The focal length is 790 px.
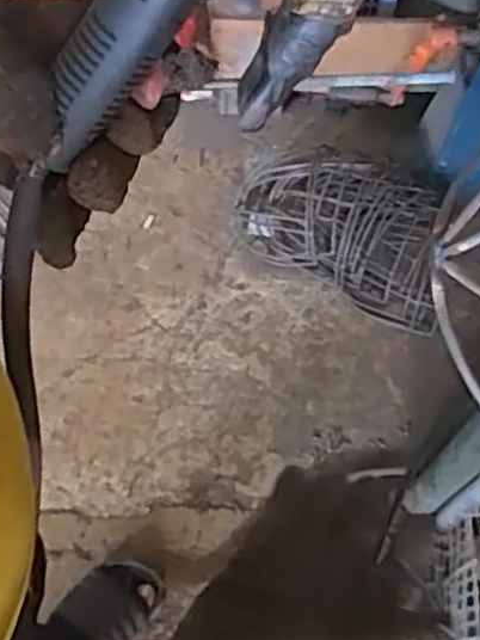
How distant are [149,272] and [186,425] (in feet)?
0.934

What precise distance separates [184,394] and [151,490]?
0.516ft

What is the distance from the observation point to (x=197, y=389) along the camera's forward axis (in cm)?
132.7

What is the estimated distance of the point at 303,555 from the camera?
43.6 centimetres

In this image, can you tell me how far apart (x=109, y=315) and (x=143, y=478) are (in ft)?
0.923

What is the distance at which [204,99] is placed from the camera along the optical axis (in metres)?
1.551

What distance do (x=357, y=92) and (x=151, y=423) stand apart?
2.270 feet

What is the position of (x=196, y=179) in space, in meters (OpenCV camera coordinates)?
(-0.083, -0.271, 1.491)

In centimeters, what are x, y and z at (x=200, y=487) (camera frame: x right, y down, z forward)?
(-5.9, 25.0, 126.0)

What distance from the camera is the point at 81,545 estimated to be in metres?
1.227

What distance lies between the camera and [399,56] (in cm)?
133.2

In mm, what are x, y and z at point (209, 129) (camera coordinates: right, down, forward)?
(-61, -384, 1546)

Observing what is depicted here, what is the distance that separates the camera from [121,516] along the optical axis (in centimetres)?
124.4

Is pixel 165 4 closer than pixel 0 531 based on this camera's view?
Yes

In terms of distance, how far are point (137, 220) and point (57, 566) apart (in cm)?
59.3

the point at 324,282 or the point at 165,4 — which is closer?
the point at 165,4

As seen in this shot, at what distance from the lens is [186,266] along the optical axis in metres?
1.422

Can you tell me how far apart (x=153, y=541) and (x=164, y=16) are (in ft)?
3.396

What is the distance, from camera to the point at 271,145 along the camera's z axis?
1490 millimetres

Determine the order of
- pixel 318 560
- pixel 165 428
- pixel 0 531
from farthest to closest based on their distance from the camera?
1. pixel 165 428
2. pixel 318 560
3. pixel 0 531

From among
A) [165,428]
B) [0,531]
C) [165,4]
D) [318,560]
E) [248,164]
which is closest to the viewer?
[165,4]

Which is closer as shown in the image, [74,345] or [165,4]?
[165,4]

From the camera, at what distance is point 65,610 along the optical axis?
1.158 metres
